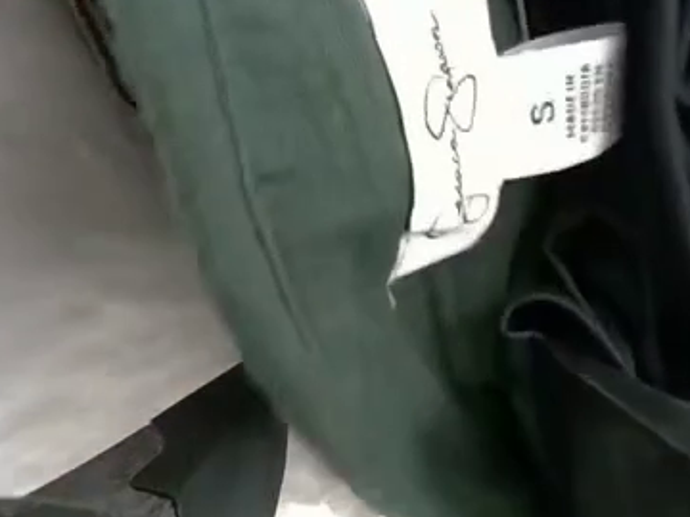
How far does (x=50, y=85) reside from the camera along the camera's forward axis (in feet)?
0.421

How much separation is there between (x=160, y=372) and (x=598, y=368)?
0.096 meters

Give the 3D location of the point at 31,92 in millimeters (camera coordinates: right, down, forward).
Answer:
(-62, -33, 124)

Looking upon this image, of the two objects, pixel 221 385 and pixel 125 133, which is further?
pixel 125 133

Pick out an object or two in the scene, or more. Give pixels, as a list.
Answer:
- pale label [495, 108]

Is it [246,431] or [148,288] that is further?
[148,288]

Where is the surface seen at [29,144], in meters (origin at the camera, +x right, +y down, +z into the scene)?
(-0.062, -0.022, 0.123)

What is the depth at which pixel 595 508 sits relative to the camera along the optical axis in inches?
3.34

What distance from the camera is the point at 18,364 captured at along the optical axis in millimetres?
115

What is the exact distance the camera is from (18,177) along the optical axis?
0.394ft

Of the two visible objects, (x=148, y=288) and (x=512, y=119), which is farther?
(x=148, y=288)

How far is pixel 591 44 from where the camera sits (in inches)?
4.06

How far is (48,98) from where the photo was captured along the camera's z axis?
128 millimetres

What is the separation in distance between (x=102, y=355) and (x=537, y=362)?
87 mm

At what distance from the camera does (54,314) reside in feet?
0.405

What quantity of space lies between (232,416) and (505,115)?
0.208 ft

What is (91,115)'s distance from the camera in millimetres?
135
